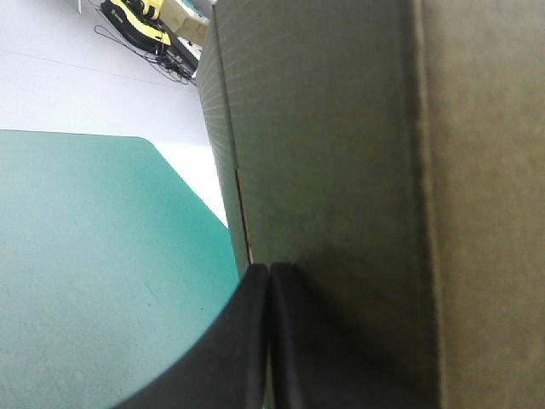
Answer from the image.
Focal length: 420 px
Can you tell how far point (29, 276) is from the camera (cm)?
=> about 52.8 centimeters
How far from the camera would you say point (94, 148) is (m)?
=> about 0.830 meters
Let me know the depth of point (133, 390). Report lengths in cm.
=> about 50.4 centimeters
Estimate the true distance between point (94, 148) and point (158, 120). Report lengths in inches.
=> about 94.3 inches
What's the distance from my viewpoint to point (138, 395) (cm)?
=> about 6.1 centimeters
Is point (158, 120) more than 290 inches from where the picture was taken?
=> no
